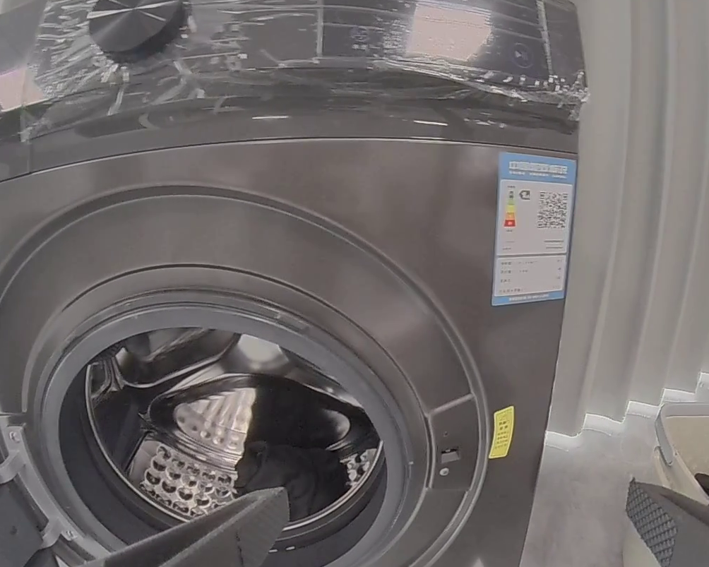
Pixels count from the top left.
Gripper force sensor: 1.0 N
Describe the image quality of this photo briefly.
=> Slightly soft, with muted colours
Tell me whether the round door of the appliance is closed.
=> No, the door is open.
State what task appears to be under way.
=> The gripper seems to be loading or unloading laundry at a washing machine.
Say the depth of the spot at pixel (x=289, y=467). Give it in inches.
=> Roughly 20.8 in.
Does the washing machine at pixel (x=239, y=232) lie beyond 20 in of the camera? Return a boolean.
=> False
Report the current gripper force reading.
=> 1.0 N
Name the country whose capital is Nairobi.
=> Kenya
